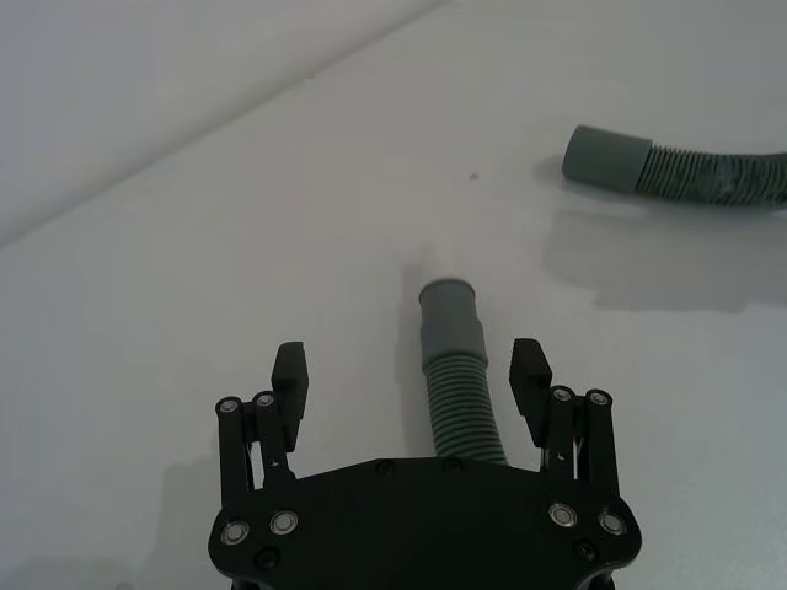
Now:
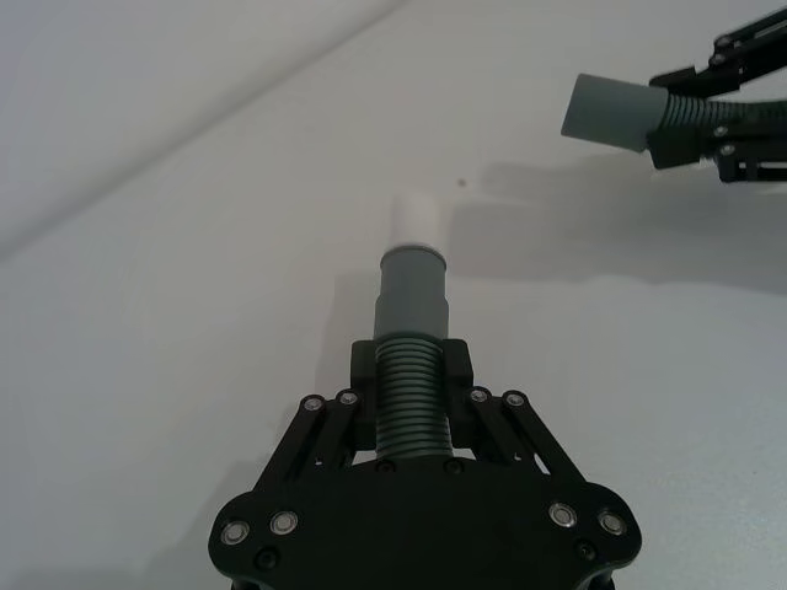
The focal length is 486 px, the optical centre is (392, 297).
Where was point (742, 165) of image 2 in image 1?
moved
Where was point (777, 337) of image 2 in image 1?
[762, 336]
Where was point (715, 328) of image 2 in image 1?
[700, 326]
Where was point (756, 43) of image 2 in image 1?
moved
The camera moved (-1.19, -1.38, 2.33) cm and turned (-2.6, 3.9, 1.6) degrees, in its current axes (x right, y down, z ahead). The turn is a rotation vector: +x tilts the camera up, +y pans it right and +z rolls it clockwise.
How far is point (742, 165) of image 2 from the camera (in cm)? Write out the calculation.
Match in image 1: it moved, so can't triangulate
Depth by eye ≈ 16.8 cm
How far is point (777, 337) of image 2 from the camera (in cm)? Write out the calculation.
Match in image 1: (762, 336)
Lens distortion: small
Corrected for the turn = (762, 336) rotated by (2.6, -3.9, -1.6) degrees = (712, 303)
Disparity in x = 712 - 777 = -65 px
Pixels from centre = 712 - 392 = 320 px
Depth = (focal length × move right - pixels from centre × move ahead) / disparity = (486 × (-1.19) - 320 × 2.33) / (-65) = (-578.34 - 745.6) / (-65) = -1323.94 / (-65) = 20.4 cm
